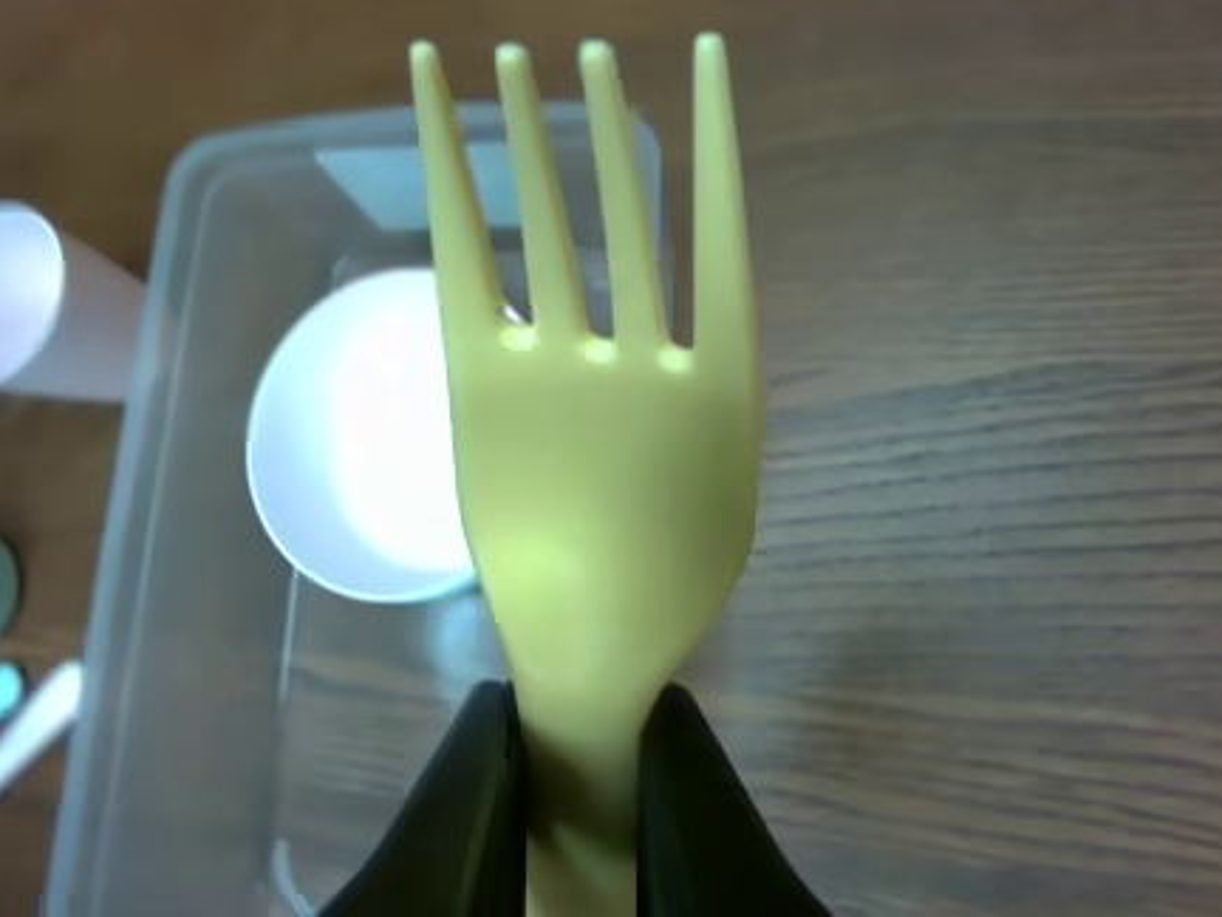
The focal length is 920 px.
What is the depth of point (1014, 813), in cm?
30.9
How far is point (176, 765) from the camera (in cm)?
33.7
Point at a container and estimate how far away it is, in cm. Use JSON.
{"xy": [275, 689], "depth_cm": 38.9}
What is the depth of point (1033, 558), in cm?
32.3
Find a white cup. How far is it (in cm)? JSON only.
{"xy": [349, 434], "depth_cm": 33.3}
